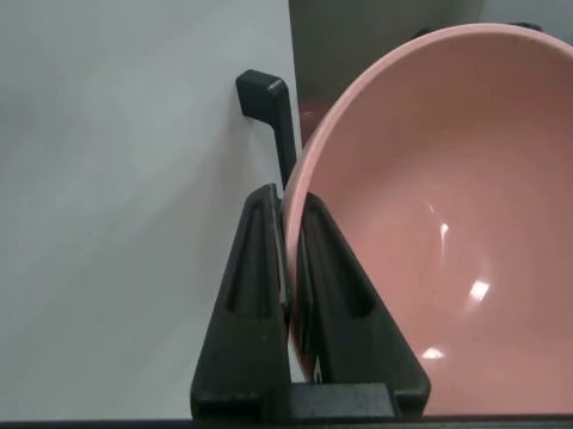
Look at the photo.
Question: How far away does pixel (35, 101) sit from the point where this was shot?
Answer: 3.9 inches

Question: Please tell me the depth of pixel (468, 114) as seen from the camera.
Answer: 5.5 inches

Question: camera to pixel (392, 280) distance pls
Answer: 6.1 inches

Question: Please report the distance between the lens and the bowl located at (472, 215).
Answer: 6.2 inches

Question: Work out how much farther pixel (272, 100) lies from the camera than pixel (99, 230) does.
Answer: 0.8 inches

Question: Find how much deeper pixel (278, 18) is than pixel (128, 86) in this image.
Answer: 1.8 inches

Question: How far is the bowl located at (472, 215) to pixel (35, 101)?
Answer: 6.1 inches

